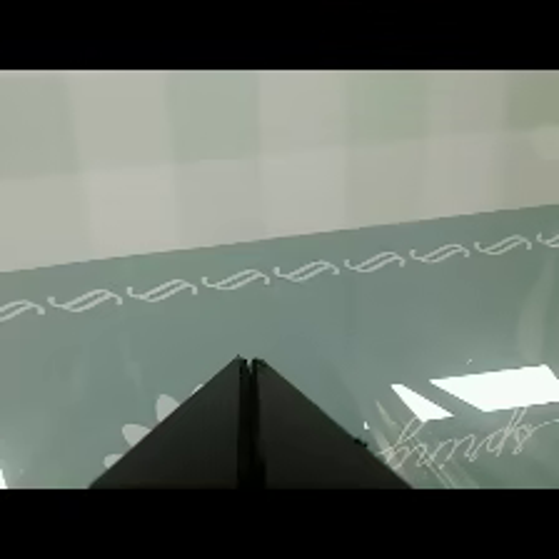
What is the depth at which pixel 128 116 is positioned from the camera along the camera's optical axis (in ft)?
0.829

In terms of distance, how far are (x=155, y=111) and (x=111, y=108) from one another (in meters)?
0.019

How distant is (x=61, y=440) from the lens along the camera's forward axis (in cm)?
29.4

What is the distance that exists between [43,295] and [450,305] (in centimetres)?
20.2

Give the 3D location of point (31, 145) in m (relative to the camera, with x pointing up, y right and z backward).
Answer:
(0.060, -0.095, -0.249)

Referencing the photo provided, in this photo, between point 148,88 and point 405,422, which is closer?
point 148,88

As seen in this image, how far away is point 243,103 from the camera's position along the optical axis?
0.260 m

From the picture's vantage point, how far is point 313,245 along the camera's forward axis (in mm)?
289

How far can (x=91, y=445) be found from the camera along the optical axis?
0.298 metres

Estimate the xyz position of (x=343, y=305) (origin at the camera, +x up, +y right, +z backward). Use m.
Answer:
(-0.008, 0.041, -0.302)

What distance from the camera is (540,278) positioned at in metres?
0.320

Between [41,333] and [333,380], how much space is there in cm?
14.7

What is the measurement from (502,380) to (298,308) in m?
0.131

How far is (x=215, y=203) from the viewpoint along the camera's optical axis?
27.2cm

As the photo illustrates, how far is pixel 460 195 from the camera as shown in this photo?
295 millimetres

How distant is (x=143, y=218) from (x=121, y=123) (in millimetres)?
42

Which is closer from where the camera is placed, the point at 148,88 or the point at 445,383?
the point at 148,88

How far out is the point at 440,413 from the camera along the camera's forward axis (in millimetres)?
336

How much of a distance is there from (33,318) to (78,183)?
66 mm

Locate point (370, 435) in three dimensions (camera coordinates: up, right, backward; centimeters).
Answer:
(-8.1, 6.1, -33.0)
